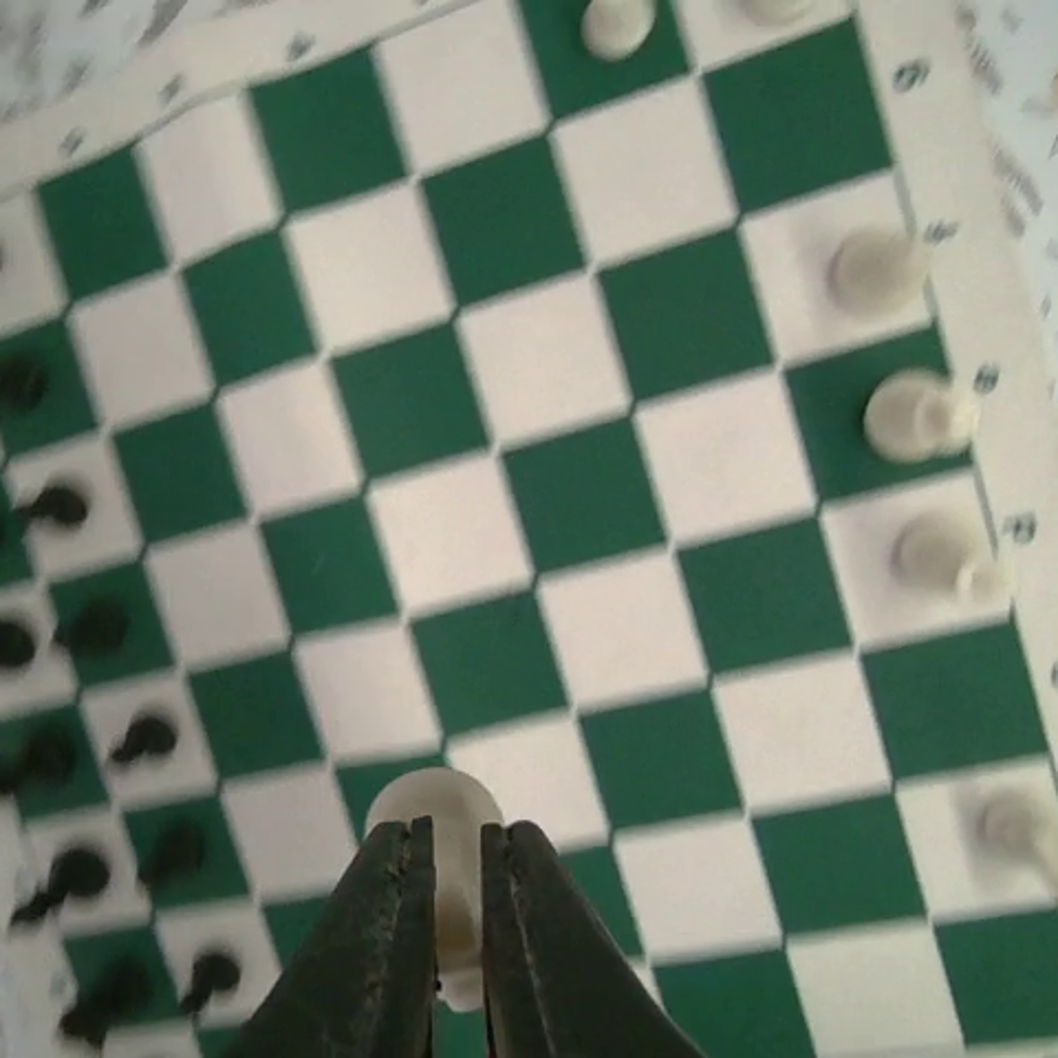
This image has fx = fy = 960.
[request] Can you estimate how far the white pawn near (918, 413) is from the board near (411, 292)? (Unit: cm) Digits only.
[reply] 12.9
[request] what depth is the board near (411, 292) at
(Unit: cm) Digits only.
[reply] 25.4
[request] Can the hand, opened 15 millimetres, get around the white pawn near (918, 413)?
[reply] Nope
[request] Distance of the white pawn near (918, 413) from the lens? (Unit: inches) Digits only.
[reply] 8.9
